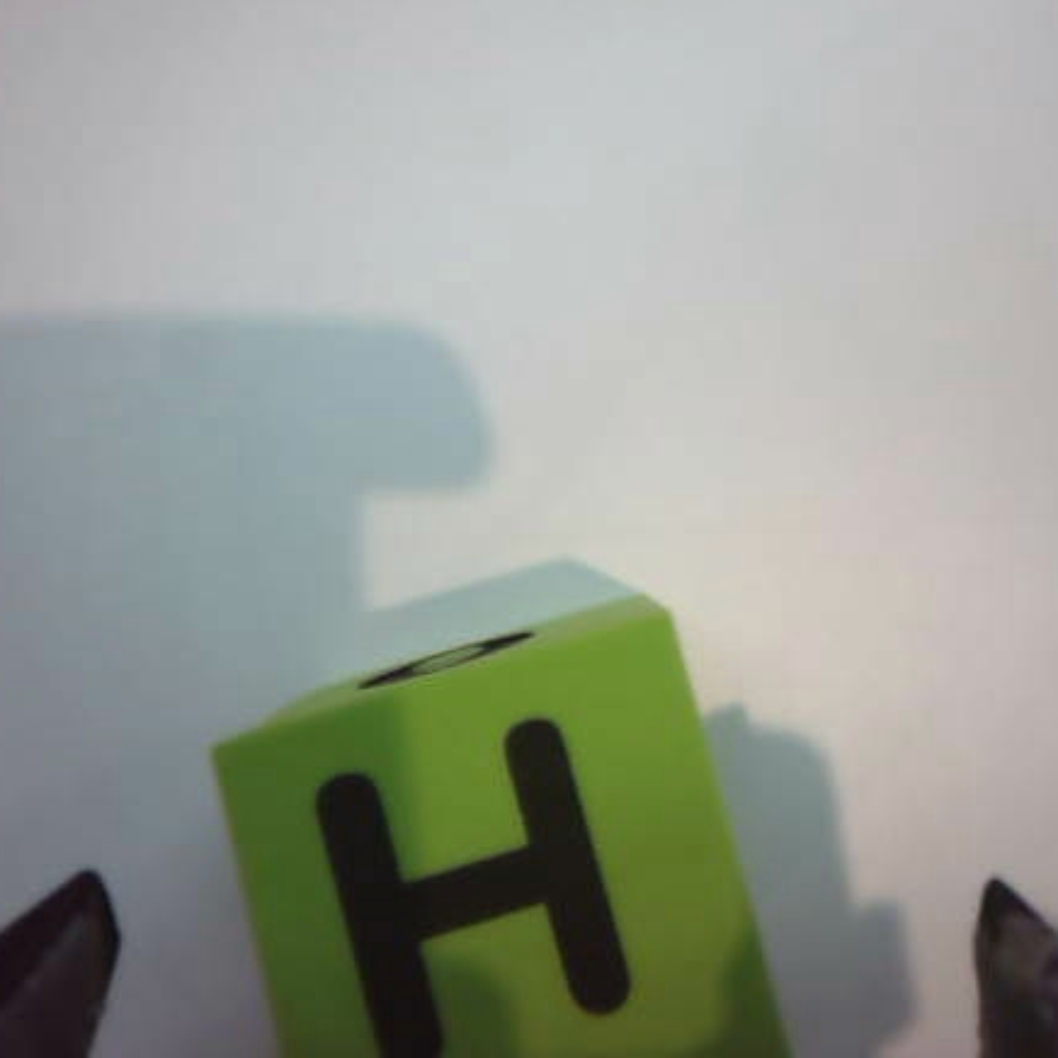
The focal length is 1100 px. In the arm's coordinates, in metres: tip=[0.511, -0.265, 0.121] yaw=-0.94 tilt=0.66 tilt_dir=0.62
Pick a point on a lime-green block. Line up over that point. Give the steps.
Lime-green block: at (498, 860)
Where the gripper would land: (555, 871)
Gap right in the picture ≈ -0.006 m
Gap up in the picture ≈ 0.002 m
Picture right, in the arm's axes = (cos(yaw), sin(yaw)) = (cos(-0.94), sin(-0.94)) = (0.590, -0.808)
Picture up, in the arm's axes = (-sin(yaw), cos(yaw)) = (0.808, 0.590)
Move = gap right · picture right + gap up · picture up = -0.006 · (0.590, -0.808) + 0.002 · (0.808, 0.590) = (-0.002, 0.006) m
New position = tip + move = (0.511, -0.265) + (-0.002, 0.006) = (0.509, -0.259) m
Distance to move = √((-0.002)² + 0.006²) = 0.006 m
Lined up already (within 0.02 m)? 0.006 < 0.02, so yes
